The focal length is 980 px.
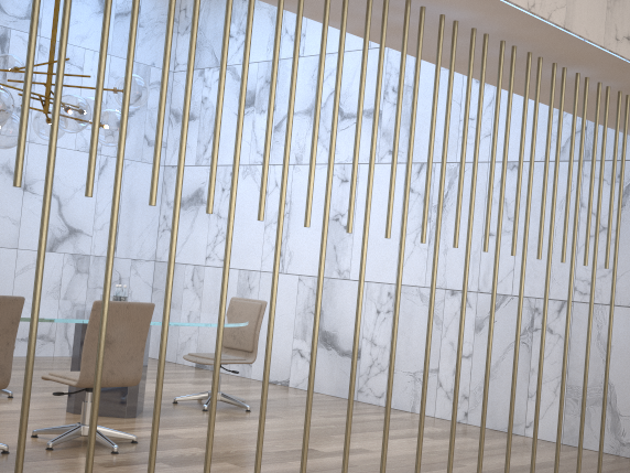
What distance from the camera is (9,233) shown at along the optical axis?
11.2 metres

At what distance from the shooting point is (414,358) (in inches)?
384

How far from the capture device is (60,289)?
11730mm

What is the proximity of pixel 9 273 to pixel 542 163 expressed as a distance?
20.2 ft

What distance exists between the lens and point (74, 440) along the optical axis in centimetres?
672

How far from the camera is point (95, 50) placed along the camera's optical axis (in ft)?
39.2

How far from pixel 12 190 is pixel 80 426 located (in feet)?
17.4

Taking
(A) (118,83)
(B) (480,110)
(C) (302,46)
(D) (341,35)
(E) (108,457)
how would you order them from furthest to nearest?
(C) (302,46) > (A) (118,83) > (E) (108,457) > (B) (480,110) > (D) (341,35)

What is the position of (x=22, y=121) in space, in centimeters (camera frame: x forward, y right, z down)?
(276, -83, -32)

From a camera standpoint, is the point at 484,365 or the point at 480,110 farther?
the point at 484,365

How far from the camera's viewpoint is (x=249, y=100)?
1177cm

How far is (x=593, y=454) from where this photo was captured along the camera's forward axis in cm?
818

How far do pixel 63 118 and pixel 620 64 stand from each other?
3866 mm

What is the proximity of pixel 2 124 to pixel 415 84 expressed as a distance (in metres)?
3.81

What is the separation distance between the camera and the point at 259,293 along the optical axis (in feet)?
37.3

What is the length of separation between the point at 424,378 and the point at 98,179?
8567mm

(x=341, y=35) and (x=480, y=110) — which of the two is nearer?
(x=341, y=35)

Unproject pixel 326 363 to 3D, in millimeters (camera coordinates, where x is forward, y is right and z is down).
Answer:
(10559, 125, 1366)

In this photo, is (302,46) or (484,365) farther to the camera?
(302,46)

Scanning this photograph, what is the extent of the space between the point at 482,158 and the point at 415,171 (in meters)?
0.80

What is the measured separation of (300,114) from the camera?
11.2 metres

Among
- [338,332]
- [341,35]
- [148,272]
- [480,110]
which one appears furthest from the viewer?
[148,272]

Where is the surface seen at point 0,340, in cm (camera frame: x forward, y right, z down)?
(587, -189, 62)
